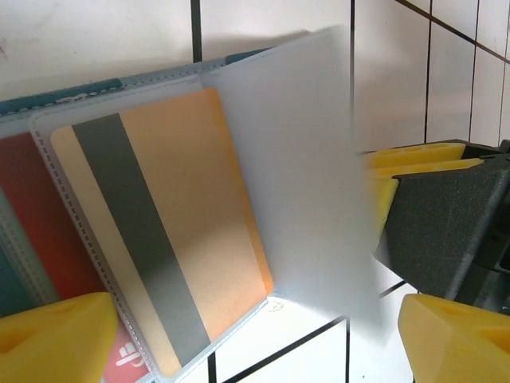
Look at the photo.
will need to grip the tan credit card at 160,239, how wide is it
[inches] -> 2.2 in.
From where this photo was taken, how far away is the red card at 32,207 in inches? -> 3.3 in.
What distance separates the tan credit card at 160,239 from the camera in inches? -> 4.1 in.
